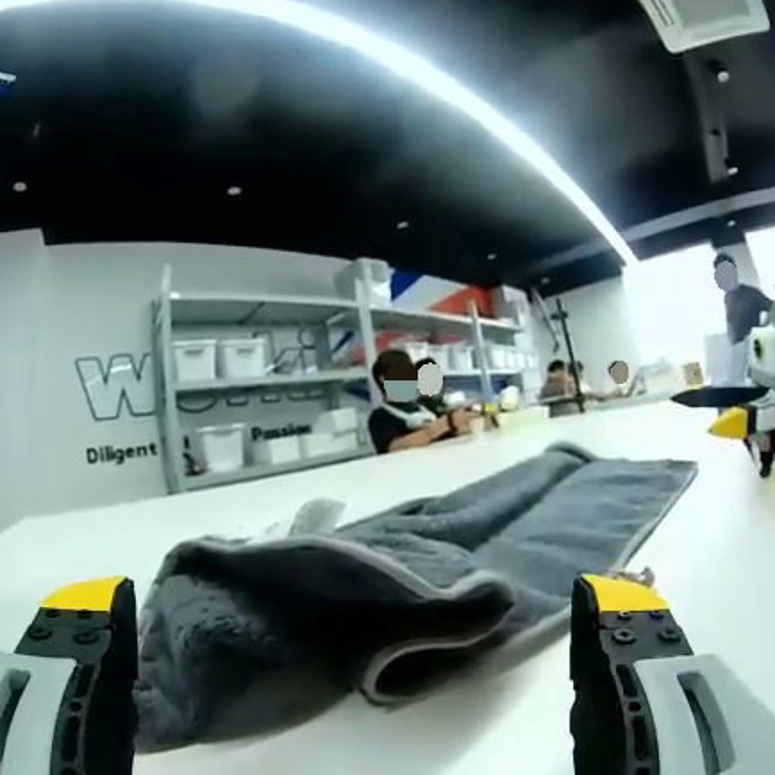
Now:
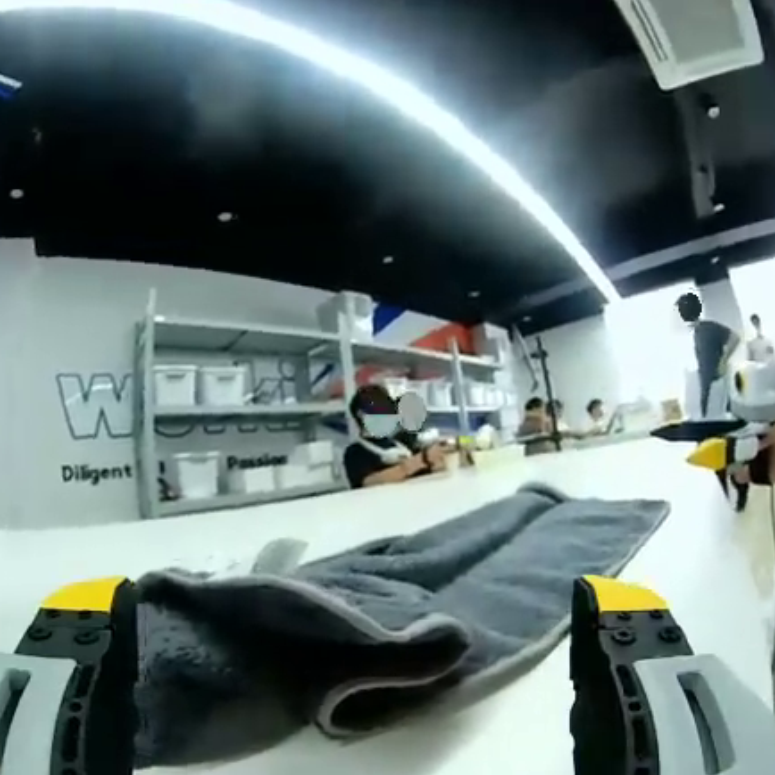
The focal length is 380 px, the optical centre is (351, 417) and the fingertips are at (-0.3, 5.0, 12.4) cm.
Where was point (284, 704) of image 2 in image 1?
[327, 671]
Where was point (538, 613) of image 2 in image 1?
[576, 571]
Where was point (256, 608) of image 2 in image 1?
[296, 571]
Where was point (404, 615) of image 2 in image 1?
[448, 572]
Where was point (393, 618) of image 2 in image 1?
[438, 575]
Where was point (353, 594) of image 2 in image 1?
[396, 552]
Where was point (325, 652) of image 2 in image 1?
[370, 614]
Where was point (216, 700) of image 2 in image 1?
[256, 671]
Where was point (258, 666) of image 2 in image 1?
[299, 634]
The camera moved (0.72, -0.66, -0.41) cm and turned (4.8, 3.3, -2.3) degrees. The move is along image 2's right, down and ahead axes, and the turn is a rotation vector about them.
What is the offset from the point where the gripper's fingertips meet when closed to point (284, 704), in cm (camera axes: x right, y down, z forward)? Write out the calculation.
In image 1: (327, 671)
Lens distortion: too large to triangulate
Estimated depth ≈ 14.2 cm
Right of the camera ≈ -3.2 cm
Down from the camera ≈ 13.8 cm
From the fingertips = (right, down, depth) - fingertips = (-3.2, 13.8, 14.2) - (-0.3, 5.0, 12.4) = (-2.9, 8.8, 1.8) cm
Is that point where the fingertips would close? no
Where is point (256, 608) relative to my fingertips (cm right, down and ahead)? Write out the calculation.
In image 1: (296, 571)
Lens distortion: too large to triangulate
Estimated depth ≈ 14.4 cm
Right of the camera ≈ -4.1 cm
Down from the camera ≈ 8.2 cm
From the fingertips = (right, down, depth) - fingertips = (-4.1, 8.2, 14.4) - (-0.3, 5.0, 12.4) = (-3.8, 3.2, 2.0) cm
Is that point where the fingertips would close? no
